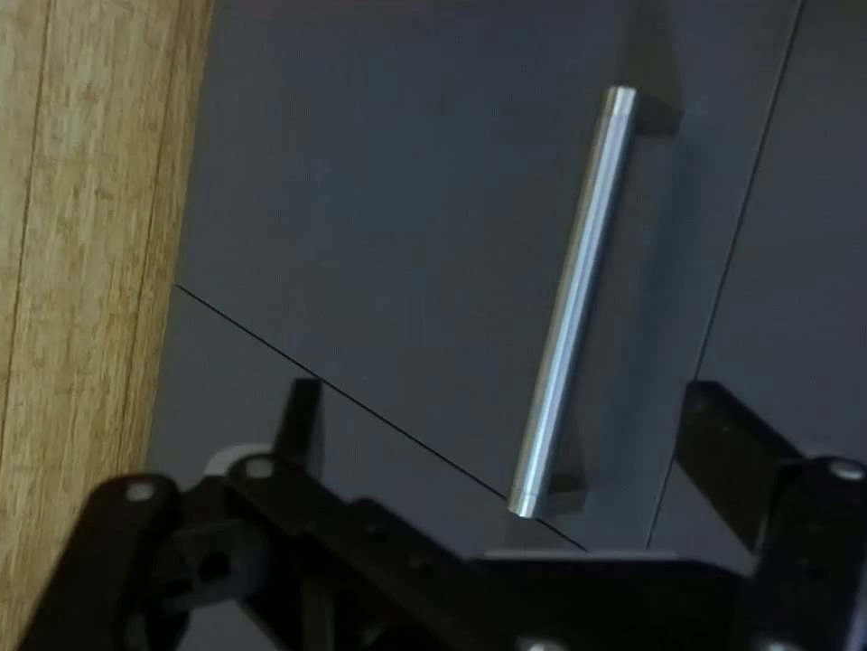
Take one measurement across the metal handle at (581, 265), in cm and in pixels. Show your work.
Actual size ≈ 17.2 cm
Edges: (522, 517), (624, 86)
Apparent size = √((624 − 522)² + (517 − 86)²) = 443 px
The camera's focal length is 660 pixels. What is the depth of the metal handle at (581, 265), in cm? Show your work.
Distance = focal length × actual size ÷ apparent size = 660 × 17.2 ÷ 443 = 25.6 cm
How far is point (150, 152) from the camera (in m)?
0.80
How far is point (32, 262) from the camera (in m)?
0.76
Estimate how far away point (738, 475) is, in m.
0.13
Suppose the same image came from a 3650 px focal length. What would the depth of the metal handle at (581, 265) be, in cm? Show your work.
Distance = focal length × actual size ÷ apparent size = 3650 × 17.2 ÷ 443 = 141.7 cm
